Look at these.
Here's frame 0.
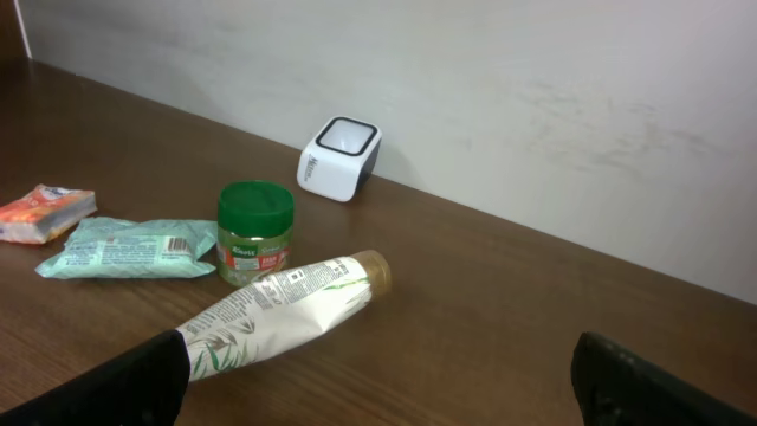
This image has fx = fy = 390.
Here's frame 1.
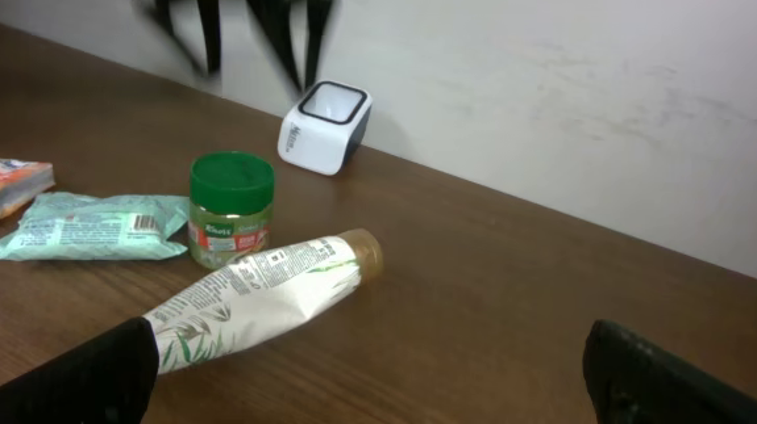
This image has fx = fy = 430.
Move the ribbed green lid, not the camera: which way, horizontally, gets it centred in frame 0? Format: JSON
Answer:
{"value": "right"}
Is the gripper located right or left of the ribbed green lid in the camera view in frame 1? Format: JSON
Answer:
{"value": "right"}
